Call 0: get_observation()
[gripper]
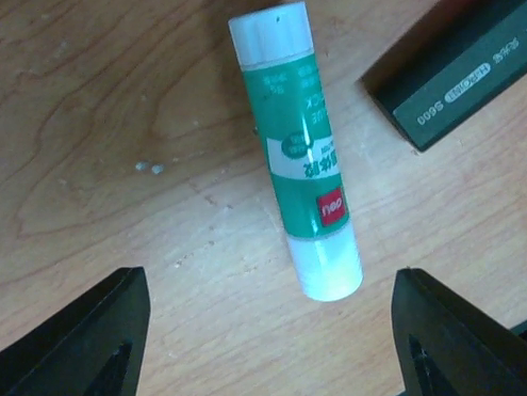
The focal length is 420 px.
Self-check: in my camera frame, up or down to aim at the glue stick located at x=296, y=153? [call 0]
Up.
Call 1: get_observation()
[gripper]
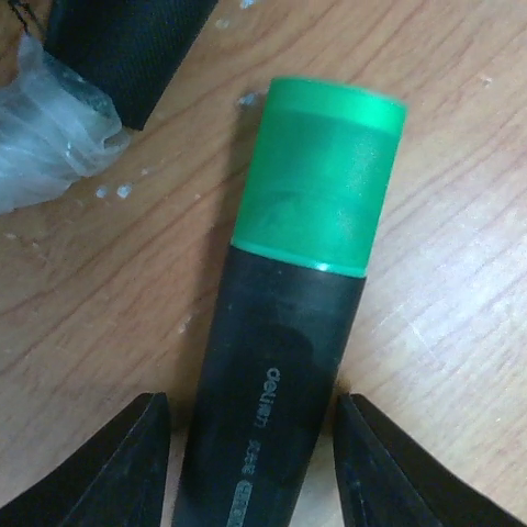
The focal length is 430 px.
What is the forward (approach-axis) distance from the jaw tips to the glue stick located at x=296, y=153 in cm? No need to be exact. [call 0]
About 2cm.
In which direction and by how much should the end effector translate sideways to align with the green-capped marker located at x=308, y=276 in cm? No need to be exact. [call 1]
1cm to the right.
